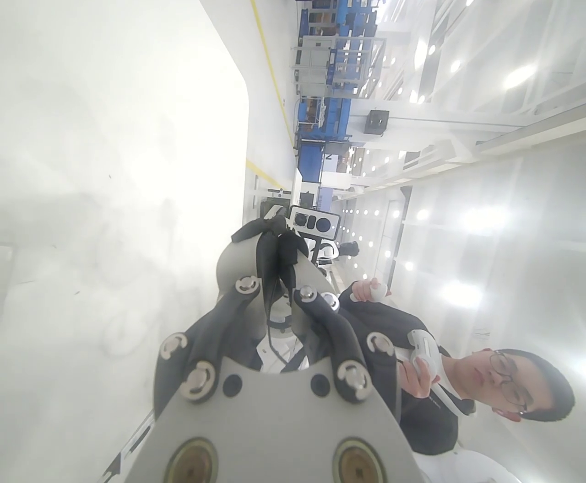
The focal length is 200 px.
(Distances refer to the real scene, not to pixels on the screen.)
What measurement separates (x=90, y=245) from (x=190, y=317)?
0.815ft

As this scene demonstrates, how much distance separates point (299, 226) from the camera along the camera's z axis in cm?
25.8

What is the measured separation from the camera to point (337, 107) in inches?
192.23

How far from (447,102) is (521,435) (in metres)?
7.068

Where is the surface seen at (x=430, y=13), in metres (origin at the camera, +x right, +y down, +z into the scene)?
(3.274, -4.999, 4.500)

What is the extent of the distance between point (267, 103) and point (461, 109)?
16.478 feet

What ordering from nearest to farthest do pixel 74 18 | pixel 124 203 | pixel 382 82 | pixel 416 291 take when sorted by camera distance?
pixel 74 18
pixel 124 203
pixel 382 82
pixel 416 291

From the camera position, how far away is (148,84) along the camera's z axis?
0.227m

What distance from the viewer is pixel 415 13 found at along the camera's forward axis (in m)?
4.542

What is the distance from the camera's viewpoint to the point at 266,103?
9.272ft

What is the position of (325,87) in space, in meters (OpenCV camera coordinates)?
(1.003, -3.479, 4.659)

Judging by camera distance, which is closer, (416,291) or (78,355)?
(78,355)

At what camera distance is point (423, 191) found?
5926mm

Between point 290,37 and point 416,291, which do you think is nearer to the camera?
point 290,37

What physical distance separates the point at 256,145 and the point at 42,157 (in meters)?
2.759

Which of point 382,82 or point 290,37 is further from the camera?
point 382,82

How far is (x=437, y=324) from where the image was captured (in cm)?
514.5

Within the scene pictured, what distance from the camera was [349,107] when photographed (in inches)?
191.50

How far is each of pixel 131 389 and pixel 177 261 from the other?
173 mm

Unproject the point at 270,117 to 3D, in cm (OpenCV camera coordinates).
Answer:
(-16.8, -187.9, 312.4)

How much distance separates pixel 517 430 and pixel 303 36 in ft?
28.640

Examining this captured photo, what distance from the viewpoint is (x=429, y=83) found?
4945 mm

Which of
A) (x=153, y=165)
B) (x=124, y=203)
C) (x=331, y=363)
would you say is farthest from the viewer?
(x=153, y=165)
